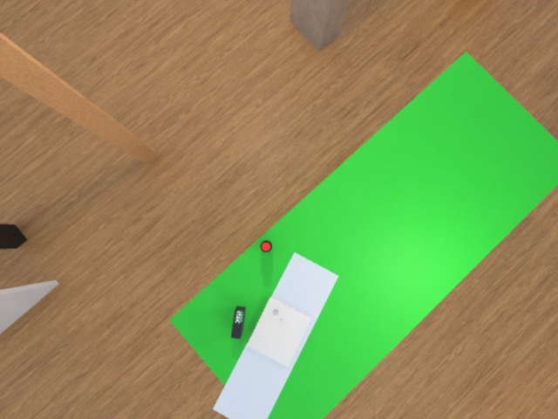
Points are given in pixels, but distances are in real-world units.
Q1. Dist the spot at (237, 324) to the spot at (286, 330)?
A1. 196 millimeters

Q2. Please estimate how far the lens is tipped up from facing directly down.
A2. 6°

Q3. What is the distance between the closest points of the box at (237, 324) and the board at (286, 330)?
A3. 34 millimeters

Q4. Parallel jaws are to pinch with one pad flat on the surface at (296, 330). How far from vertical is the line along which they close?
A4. 0°

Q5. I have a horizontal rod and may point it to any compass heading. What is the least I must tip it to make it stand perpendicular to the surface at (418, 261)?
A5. 90°

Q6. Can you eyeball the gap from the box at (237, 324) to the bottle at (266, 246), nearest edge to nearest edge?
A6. 233 millimeters

